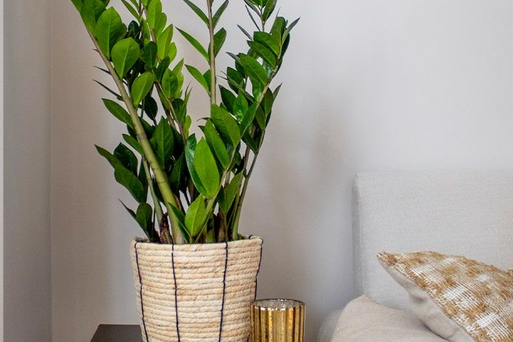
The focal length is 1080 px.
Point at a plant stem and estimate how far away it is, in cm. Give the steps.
Location: (145, 142)
Edges: (91, 34), (181, 241)
Apparent size = sqrt((181 - 91)^2 + (241 - 34)^2) = 226 px
Real size: about 34.2 cm
Depth = focal length * real size / apparent size = 1080 * 34.2 / 226 = 163.4 cm
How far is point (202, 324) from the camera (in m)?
1.600
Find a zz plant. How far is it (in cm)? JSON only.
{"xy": [160, 91], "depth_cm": 163.9}
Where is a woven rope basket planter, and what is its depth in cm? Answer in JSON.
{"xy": [195, 303], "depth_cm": 159.5}
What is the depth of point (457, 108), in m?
2.002
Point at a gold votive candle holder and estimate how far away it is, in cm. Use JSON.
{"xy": [277, 336], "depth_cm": 159.0}
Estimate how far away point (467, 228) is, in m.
1.800
